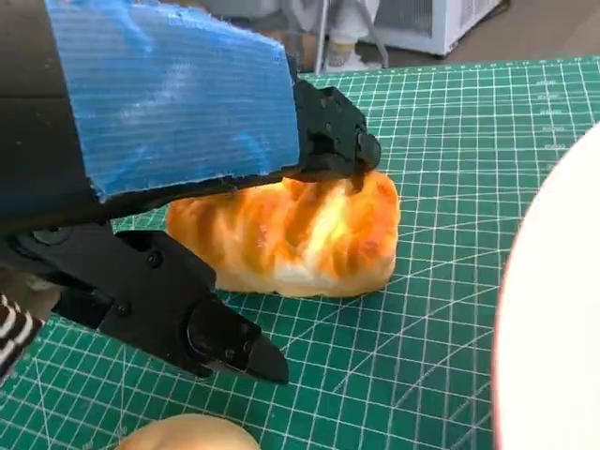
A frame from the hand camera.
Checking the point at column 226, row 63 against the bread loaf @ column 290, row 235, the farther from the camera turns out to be the bread loaf @ column 290, row 235.
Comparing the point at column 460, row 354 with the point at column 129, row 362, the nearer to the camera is the point at column 460, row 354.
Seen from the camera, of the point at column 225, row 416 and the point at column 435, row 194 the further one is the point at column 435, row 194.
